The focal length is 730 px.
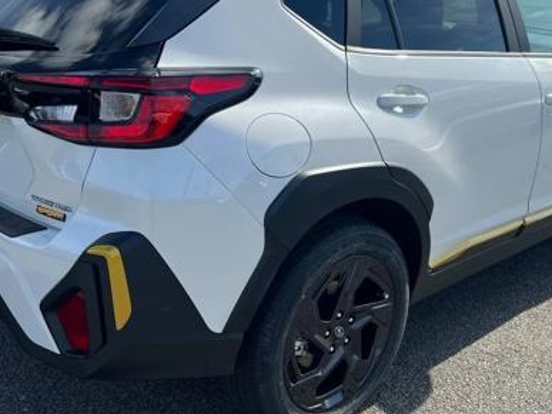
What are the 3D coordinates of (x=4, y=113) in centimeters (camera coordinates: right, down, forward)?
(-79, -27, 215)

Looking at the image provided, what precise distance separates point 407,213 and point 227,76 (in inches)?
34.9

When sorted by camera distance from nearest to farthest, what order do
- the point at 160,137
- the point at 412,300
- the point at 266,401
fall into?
the point at 160,137 < the point at 266,401 < the point at 412,300

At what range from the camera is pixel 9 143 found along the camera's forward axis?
2193 millimetres

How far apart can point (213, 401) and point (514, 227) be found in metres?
1.49

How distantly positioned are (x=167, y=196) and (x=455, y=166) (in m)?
1.22

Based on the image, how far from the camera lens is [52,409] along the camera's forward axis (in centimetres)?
271

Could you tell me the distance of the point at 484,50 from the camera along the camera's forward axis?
2883mm

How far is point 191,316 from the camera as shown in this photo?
2.09 meters

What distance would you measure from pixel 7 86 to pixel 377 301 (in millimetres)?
1426

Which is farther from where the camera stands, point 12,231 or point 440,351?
point 440,351

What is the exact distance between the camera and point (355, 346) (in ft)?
8.61

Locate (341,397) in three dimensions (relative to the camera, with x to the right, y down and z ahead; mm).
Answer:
(235, 678, 2632)

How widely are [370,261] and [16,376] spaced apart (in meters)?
1.45

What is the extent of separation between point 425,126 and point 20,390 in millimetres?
1790

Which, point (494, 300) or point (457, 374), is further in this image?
point (494, 300)

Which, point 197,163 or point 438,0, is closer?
point 197,163

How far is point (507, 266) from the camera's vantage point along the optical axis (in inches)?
159

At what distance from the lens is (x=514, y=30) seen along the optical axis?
9.95 feet

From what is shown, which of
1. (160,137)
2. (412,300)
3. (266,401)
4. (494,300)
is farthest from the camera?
(494,300)

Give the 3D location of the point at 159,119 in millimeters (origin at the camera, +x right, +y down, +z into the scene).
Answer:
(-313, -236, 1955)

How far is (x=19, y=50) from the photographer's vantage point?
216 cm

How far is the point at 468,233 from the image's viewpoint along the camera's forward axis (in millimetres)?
2925
